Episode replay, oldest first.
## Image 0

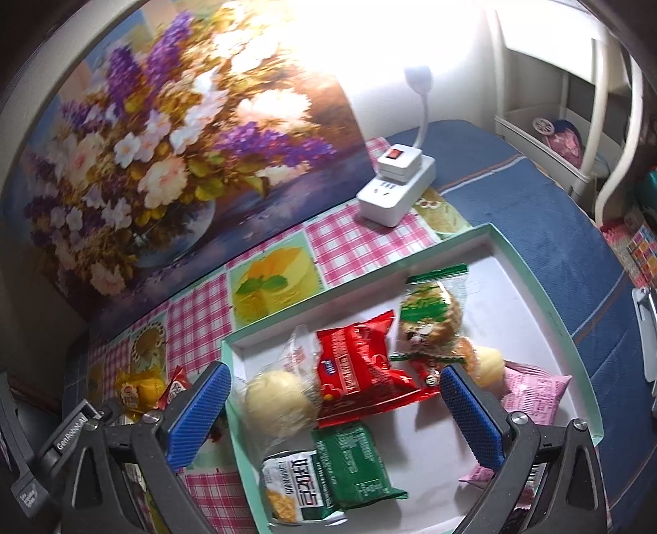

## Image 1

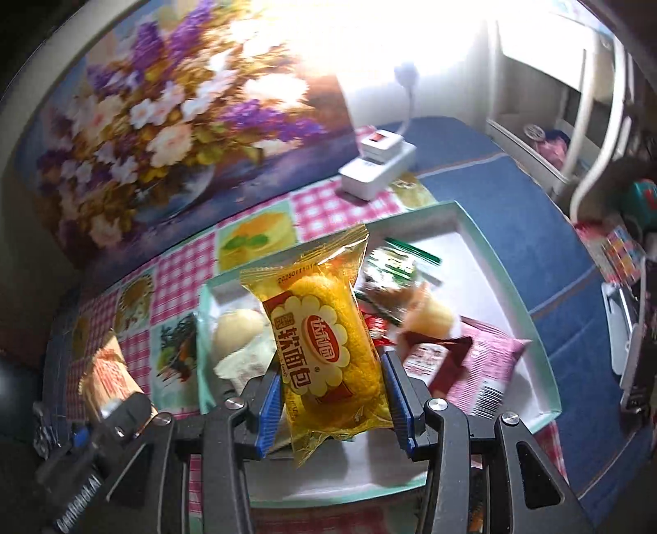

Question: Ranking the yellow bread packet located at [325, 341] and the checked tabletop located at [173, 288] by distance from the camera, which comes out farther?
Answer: checked tabletop

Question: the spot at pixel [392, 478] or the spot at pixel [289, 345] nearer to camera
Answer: spot at pixel [289, 345]

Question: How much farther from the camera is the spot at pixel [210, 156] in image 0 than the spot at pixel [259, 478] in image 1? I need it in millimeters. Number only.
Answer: 63

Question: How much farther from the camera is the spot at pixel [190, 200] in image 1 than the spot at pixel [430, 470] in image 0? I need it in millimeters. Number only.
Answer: 164

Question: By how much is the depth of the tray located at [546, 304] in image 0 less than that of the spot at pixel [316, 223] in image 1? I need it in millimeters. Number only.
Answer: 143

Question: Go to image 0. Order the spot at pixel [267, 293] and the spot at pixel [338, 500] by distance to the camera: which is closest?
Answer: spot at pixel [338, 500]

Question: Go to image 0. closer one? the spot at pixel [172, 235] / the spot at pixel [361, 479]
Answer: spot at pixel [361, 479]

